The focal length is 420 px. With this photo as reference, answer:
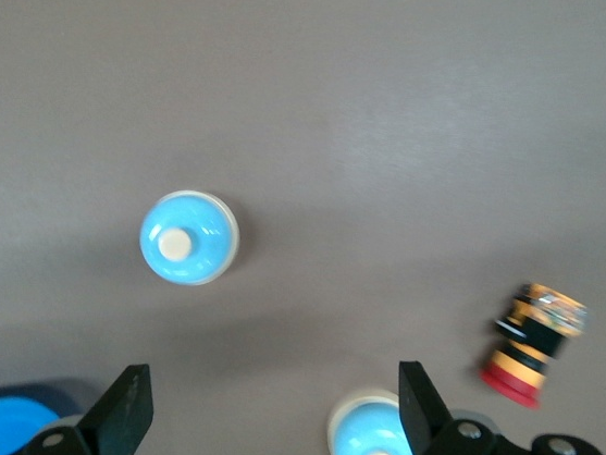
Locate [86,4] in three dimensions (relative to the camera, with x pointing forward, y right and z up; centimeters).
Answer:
(28.1, -14.8, 15.2)

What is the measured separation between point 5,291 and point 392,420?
0.285 meters

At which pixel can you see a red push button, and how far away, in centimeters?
(530, 347), 27.1 centimeters

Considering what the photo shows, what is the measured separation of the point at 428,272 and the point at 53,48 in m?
0.302

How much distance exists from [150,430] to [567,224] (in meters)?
0.331

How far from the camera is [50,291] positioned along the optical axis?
302 mm

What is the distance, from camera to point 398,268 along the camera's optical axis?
294 mm

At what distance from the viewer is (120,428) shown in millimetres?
125

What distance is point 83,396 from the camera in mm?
309

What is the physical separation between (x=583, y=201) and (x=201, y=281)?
0.263 m

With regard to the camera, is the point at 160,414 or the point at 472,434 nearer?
the point at 472,434

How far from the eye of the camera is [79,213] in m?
0.296

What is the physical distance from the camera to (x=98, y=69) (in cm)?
28.5

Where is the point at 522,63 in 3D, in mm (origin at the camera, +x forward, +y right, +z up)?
(278, 148, 110)

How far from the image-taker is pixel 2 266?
301mm

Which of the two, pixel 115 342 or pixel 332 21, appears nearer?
pixel 332 21

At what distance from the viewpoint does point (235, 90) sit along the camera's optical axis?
0.934ft

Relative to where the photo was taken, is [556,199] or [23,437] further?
[23,437]
